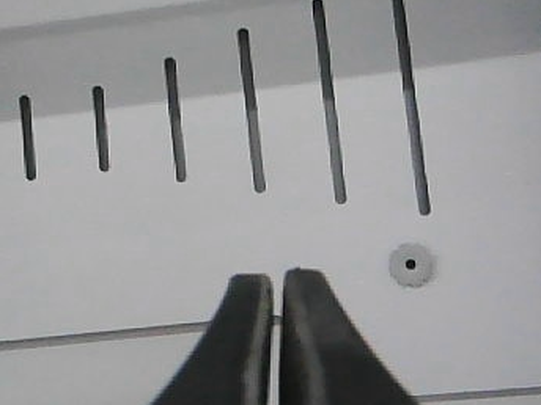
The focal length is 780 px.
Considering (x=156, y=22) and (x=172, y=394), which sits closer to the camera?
(x=172, y=394)

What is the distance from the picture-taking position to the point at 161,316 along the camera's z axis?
3.210 feet

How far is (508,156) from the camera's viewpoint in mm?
914

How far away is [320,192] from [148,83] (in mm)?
256

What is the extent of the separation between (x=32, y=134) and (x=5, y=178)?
6.6cm

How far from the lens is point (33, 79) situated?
3.266 feet

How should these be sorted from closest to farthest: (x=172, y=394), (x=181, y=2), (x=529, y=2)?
(x=172, y=394)
(x=529, y=2)
(x=181, y=2)

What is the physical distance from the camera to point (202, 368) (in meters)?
0.093

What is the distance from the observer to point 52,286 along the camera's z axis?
3.270ft

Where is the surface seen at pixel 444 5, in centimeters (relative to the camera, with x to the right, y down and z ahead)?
(20.9, -23.8, 92.1)

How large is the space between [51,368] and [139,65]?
40.3 centimetres

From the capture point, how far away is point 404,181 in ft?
3.057

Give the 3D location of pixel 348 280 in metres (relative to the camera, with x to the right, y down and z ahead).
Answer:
(0.093, 0.093, 0.945)

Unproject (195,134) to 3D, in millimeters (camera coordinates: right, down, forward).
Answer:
(-93, -85, 967)

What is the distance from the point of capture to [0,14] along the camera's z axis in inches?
39.40

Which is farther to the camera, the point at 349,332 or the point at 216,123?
the point at 216,123

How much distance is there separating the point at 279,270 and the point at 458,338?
22.4 cm

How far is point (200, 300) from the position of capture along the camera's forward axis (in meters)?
0.971

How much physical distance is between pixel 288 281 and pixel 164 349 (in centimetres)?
91.3

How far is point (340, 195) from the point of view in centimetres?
94.5

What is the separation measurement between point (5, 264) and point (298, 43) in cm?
46.4

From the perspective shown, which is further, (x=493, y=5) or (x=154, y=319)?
(x=154, y=319)

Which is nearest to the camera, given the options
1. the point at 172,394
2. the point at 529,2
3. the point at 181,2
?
the point at 172,394
